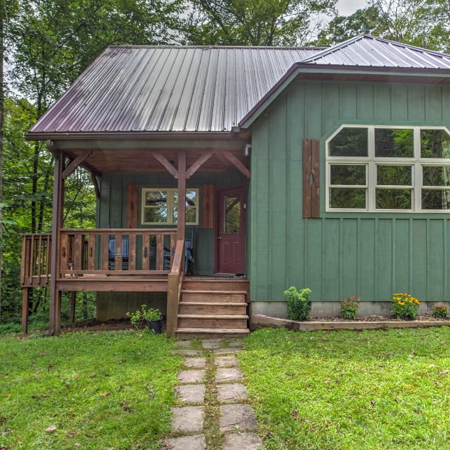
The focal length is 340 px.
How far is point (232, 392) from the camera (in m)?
2.89
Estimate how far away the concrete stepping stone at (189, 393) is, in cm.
292.0
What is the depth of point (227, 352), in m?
4.14
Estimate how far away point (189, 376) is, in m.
3.31
